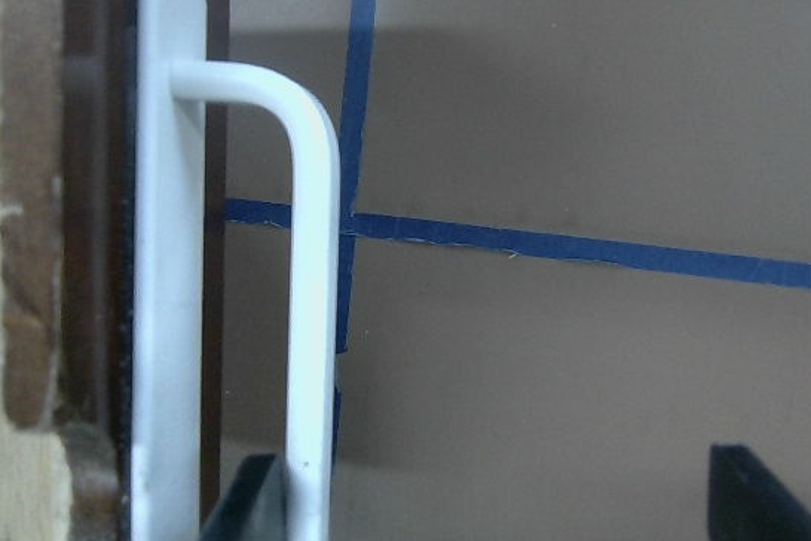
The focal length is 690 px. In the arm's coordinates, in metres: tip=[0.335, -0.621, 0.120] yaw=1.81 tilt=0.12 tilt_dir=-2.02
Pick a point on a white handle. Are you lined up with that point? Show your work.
White handle: at (177, 78)
Going straight down, the gripper lands at: (501, 351)
Gap right in the image ~ -0.058 m
Gap up in the image ~ 0.086 m
Image right, in the arm's axes = (cos(yaw), sin(yaw)) = (cos(1.81), sin(1.81)) = (-0.237, 0.972)
Image up, in the arm's axes = (-sin(yaw), cos(yaw)) = (-0.972, -0.237)
Move = gap right * image right + gap up * image up = -0.058 * (-0.237, 0.972) + 0.086 * (-0.972, -0.237) = (-0.070, -0.077) m
New position = tip + move = (0.335, -0.621) + (-0.070, -0.077) = (0.265, -0.698) m
Distance to move = sqrt((-0.070)**2 + (-0.077)**2) = 0.104 m
Lined up (within 0.02 m)? 0.104 >= 0.02, so no
